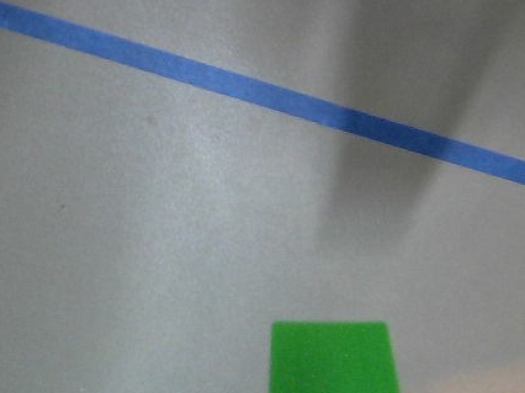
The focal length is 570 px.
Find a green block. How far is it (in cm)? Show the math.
Position in the image: (333, 388)
Edge pixels: (270, 386), (397, 386)
Apparent size = 397 − 270 = 127 px
Physical size ≈ 3.2 cm
Distance = focal length × physical size / apparent size = 570 × 3.2 / 127 = 14.4 cm
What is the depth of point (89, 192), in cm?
24.6
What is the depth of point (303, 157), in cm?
23.5
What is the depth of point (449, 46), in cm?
21.3
